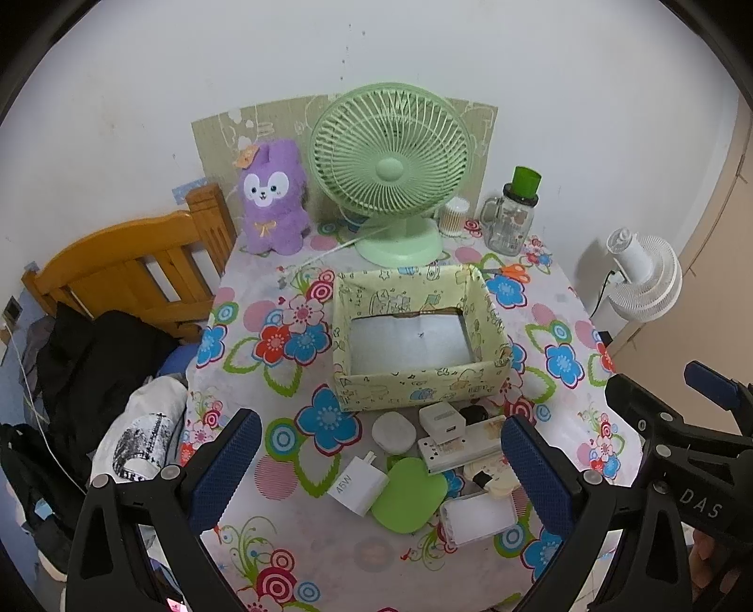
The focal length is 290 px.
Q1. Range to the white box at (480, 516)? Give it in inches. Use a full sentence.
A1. The distance from the camera to the white box at (480, 516) is 10.0 in.

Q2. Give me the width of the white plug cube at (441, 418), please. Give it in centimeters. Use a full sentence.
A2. Measured across, the white plug cube at (441, 418) comes to 4.7 cm.

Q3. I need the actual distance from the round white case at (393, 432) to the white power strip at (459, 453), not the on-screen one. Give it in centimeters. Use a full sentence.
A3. The round white case at (393, 432) and the white power strip at (459, 453) sit about 8.2 cm from each other.

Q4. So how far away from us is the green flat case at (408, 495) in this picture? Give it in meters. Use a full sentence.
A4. The green flat case at (408, 495) lies at roughly 0.292 m from the camera.

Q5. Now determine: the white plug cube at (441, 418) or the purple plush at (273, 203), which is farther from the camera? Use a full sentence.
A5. Comparing how far the white plug cube at (441, 418) and the purple plush at (273, 203) are from the camera, the farther is the purple plush.

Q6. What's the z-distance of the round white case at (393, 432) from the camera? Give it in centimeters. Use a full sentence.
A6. The camera sees the round white case at (393, 432) at a depth of 32.9 cm.

